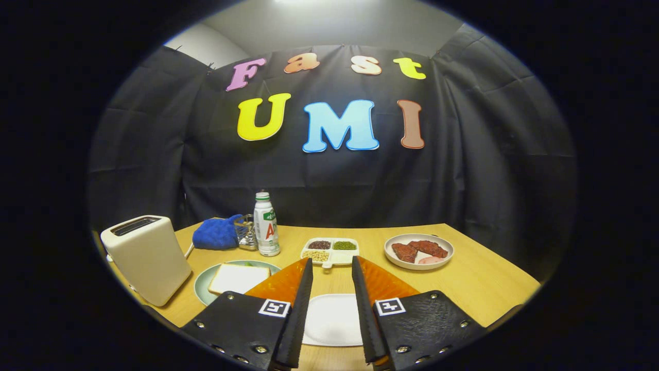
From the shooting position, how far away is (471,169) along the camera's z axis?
0.64 m

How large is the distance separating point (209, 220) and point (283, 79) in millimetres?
905

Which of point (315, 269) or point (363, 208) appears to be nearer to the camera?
point (315, 269)

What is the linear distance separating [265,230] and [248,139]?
2.001ft

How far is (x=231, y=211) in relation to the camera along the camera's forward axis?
81.1 cm

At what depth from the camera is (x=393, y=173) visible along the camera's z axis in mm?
748

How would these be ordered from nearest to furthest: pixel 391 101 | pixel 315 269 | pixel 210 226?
1. pixel 315 269
2. pixel 210 226
3. pixel 391 101

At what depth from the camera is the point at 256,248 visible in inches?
18.15

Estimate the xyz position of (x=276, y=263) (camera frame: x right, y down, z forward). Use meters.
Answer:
(-0.157, 0.221, 0.400)

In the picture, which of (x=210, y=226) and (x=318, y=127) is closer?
(x=210, y=226)

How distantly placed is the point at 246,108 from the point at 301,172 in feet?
1.81

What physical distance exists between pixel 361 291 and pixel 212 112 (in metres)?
1.22

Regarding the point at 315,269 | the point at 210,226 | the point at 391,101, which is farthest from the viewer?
the point at 391,101

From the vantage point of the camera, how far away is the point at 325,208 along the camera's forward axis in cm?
77.6

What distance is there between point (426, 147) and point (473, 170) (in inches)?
11.70

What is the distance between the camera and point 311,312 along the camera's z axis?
218 millimetres

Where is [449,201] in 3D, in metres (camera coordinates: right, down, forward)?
(0.593, 0.053, 0.724)

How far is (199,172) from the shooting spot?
78.7 centimetres

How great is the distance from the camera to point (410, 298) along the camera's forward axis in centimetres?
6.5

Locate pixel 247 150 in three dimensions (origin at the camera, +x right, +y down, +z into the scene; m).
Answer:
(-0.449, -0.249, 0.766)

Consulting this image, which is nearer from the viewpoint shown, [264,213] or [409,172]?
[264,213]

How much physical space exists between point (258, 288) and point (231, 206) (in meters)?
0.89

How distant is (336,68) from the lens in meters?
0.69
